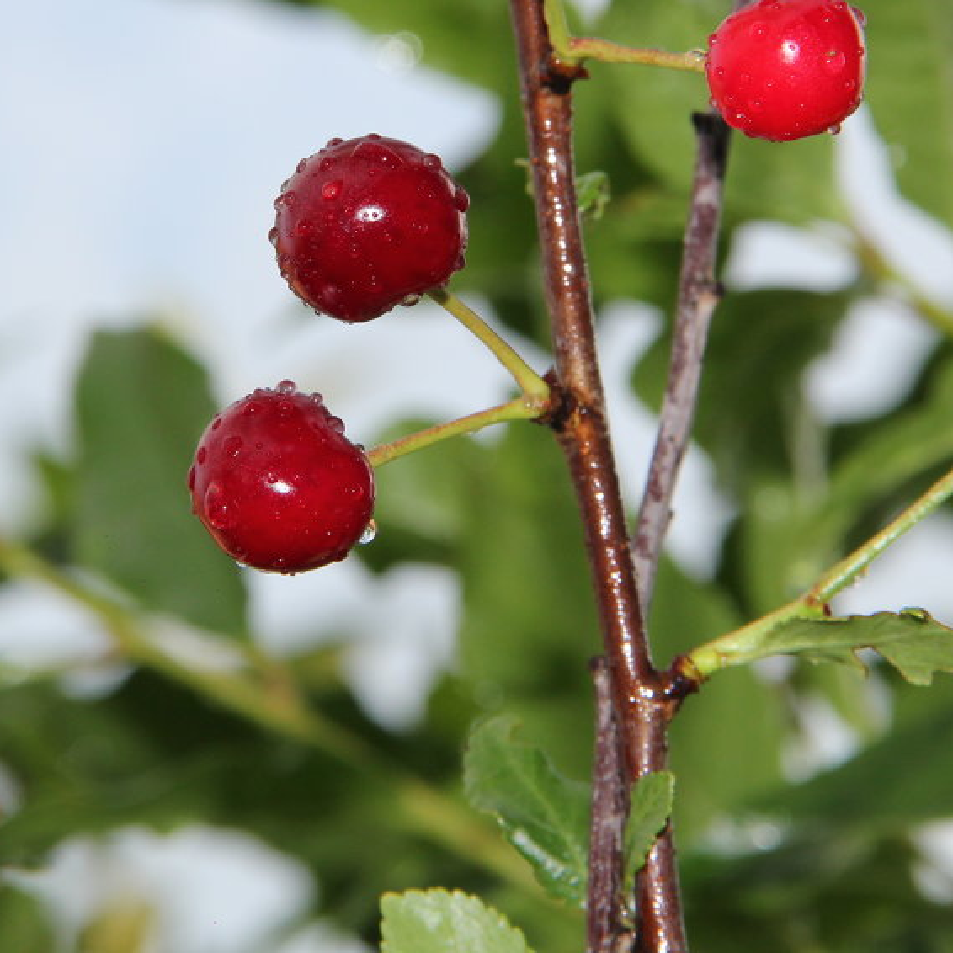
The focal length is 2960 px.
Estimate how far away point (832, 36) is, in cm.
21.7
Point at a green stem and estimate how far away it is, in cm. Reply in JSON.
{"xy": [844, 568], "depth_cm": 21.5}
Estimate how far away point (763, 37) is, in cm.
21.7
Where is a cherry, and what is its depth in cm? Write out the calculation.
Location: (367, 226)
Endpoints: (276, 261), (465, 192)
Span in the image = √((465 − 276)² + (261 − 192)²) = 201 px
True span ≈ 1.5 cm
Distance = focal length × true span / span in the image = 2960 × 1.5 / 201 = 22.1 cm
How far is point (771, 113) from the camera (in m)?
0.217
